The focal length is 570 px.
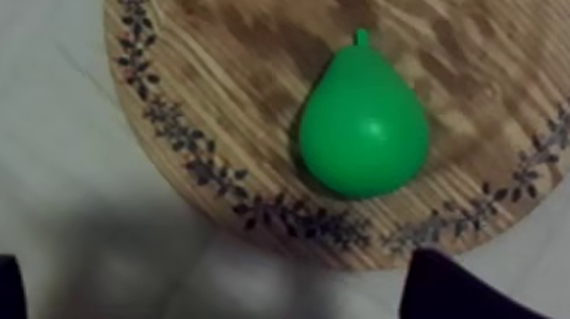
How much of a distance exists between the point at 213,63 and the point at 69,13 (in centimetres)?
10.7

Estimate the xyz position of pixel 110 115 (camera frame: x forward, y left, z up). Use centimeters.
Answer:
(35.2, 11.1, 2.8)

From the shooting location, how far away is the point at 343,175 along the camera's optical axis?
28.9cm

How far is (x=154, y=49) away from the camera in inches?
13.47

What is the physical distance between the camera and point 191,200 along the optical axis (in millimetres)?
343

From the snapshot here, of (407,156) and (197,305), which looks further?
(197,305)

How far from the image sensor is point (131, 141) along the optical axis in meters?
0.352

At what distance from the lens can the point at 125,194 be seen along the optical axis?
0.354 meters

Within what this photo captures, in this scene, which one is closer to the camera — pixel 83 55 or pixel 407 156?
pixel 407 156

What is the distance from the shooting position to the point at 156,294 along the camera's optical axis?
356 mm

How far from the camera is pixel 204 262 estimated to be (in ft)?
1.158

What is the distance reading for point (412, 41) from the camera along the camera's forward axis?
33.4 centimetres

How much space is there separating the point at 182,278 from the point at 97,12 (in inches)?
7.18

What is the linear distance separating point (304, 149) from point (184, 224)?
0.103m

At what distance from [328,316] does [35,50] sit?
26.1cm

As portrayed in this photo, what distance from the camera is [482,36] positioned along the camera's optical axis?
1.085 feet

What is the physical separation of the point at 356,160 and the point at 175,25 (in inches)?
5.70

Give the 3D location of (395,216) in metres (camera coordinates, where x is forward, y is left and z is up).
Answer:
(0.337, -0.067, -0.035)

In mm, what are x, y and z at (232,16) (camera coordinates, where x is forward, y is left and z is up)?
(343, 31, 88)

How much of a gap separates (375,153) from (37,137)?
22.3 cm
